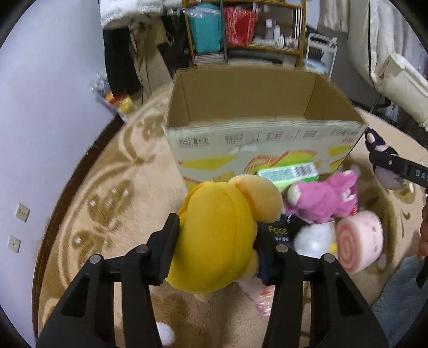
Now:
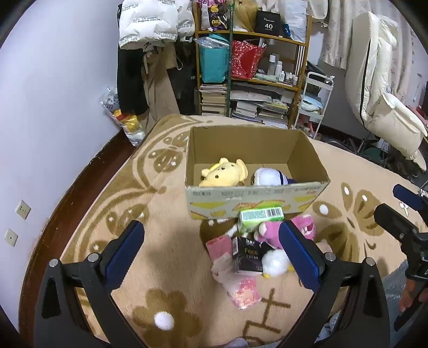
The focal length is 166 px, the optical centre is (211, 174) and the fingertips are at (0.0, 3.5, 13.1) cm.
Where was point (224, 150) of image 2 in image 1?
[224, 101]
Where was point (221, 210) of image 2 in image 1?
[228, 173]
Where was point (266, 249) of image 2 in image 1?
[299, 225]
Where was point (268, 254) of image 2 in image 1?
[304, 232]
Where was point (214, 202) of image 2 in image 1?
[215, 157]
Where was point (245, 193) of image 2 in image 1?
[261, 137]
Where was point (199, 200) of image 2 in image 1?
[191, 155]
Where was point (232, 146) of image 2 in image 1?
[233, 96]
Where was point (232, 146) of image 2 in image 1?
[233, 95]
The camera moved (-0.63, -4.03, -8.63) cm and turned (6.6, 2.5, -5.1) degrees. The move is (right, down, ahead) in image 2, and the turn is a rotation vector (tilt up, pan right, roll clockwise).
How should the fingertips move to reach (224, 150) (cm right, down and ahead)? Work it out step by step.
Match in image 1: (224, 101)
Lens distortion: too large to triangulate
Depth by eye ≈ 35.9 cm
Right of the camera = (x - centre x) × depth / focal length = (224 - 211) × 35.9 / 166 = 2.8 cm
Down from the camera = (y - centre y) × depth / focal length = (150 - 174) × 35.9 / 166 = -5.2 cm
Offset = (right, down, depth) - fingertips = (2.8, -5.2, 35.9) - (0.0, 3.5, 13.1) = (2.8, -8.7, 22.8) cm
Between the fingers? no
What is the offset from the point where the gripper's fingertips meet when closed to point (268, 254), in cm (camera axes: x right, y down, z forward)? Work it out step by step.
Match in image 1: (304, 232)
Lens distortion: noticeable, but triangulation still works here
With the camera's turn undone = (304, 232) rotated by (-6.6, -2.5, 5.1) degrees = (293, 261)
Parallax in x = 293 - 268 = 25 px
Pixels from centre = 293 - 211 = 82 px
Depth = (focal length × move right - pixels from centre × move ahead) / parallax = (166 × (-0.63) - 82 × (-8.63)) / 25 = (-104.58 - (-707.66)) / 25 = 603.08 / 25 = 24.1 cm
Right of the camera ≈ 9.5 cm
Down from the camera ≈ 13.2 cm
Offset = (right, down, depth) - fingertips = (9.5, 13.2, 24.1) - (0.0, 3.5, 13.1) = (9.5, 9.7, 11.0) cm
Between the fingers? no
